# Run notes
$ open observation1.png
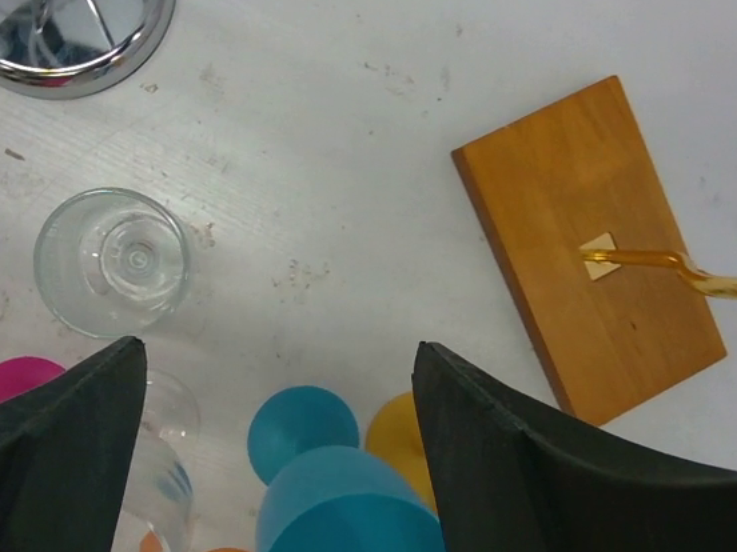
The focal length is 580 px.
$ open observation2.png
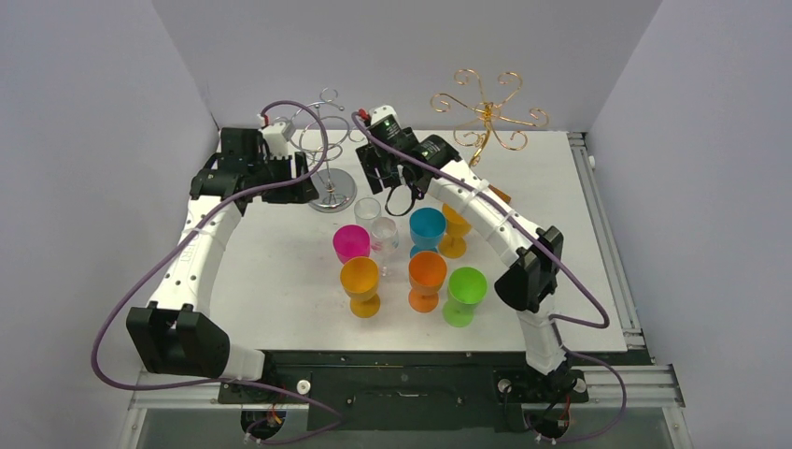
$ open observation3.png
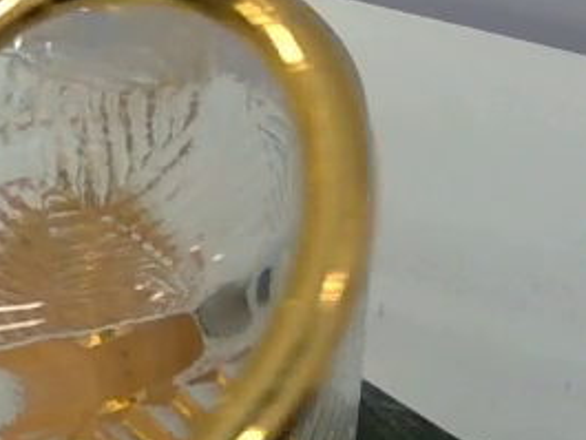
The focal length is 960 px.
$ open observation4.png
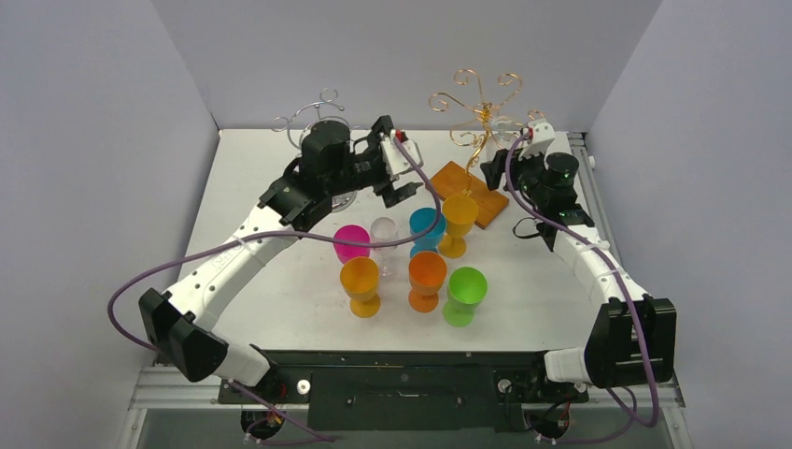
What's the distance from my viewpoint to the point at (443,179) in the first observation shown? 39.8 cm.
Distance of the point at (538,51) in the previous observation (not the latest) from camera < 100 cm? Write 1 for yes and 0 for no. 1
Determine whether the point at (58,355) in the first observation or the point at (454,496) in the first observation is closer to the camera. The point at (454,496) in the first observation.
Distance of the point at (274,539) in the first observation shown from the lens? 21.9 cm.
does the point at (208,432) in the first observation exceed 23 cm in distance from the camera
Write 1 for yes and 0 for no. 1
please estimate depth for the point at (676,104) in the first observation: 43.9 cm.
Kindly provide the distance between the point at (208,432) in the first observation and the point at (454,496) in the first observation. 28.7 cm.
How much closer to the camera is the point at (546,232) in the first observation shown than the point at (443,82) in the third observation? 10.4 cm.
